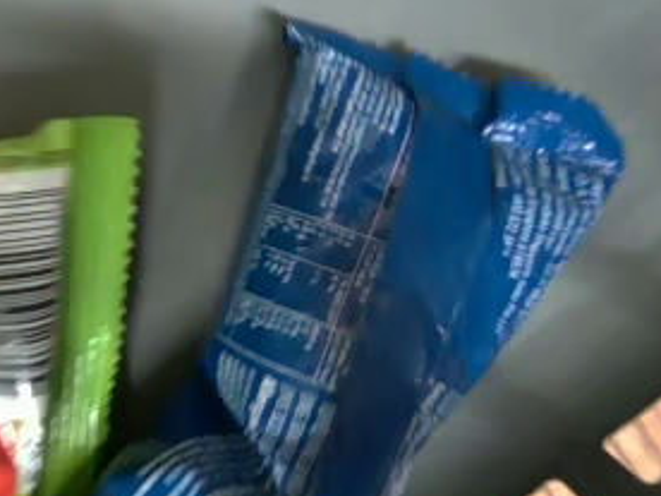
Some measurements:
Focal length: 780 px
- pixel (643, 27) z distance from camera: 0.154 meters
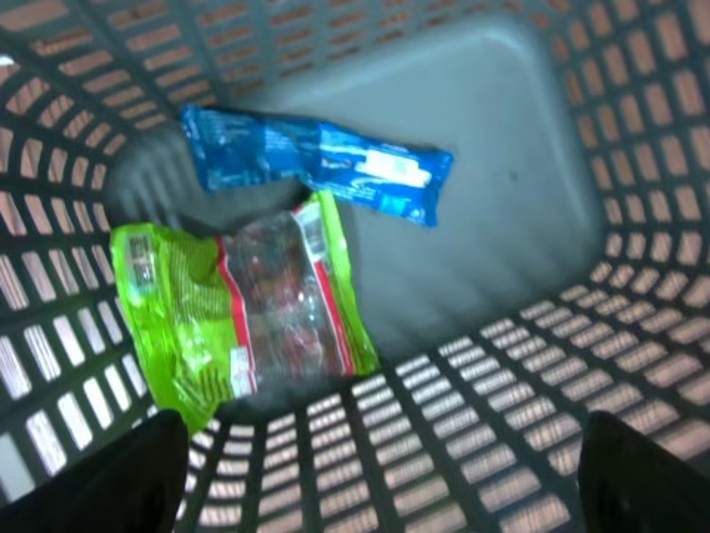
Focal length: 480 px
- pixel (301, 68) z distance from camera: 0.342 meters
